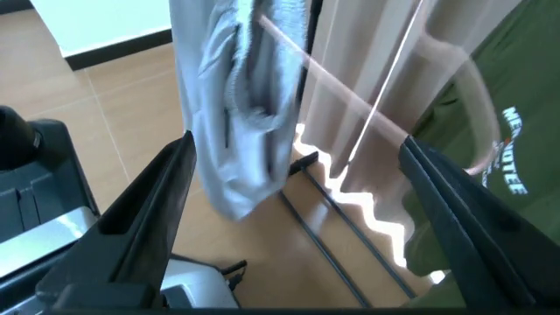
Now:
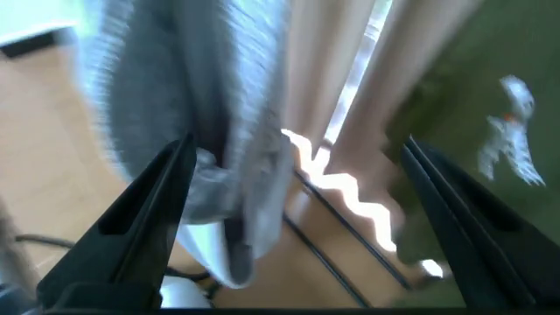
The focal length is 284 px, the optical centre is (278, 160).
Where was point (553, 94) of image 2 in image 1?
[533, 118]
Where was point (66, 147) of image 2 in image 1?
[113, 147]
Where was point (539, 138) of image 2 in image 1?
[522, 154]
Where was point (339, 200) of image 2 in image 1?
[357, 214]
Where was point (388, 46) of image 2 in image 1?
[407, 73]
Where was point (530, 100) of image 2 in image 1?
[519, 122]
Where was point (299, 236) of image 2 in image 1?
[316, 245]
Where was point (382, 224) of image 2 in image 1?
[398, 241]
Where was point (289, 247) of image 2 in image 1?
[306, 254]
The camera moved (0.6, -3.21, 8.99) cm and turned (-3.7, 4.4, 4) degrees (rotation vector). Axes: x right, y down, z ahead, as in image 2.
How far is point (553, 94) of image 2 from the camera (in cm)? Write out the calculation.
In image 1: (533, 118)
Lens distortion: too large to triangulate
Depth by eye: about 31.4 cm
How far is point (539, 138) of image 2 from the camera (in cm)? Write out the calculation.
In image 1: (522, 154)
Lens distortion: small
With the camera's turn undone = (522, 154) rotated by (3.7, -4.4, -4) degrees = (486, 121)
Shift in x = 486 - 539 = -53 px
Pixels from centre = 486 - 278 = 208 px
Depth = (focal length * move right - pixels from centre * move ahead) / shift = (284 * 0.6 - 208 * 8.99) / (-53) = (170.4 - 1869.92) / (-53) = -1699.52 / (-53) = 32.1 cm
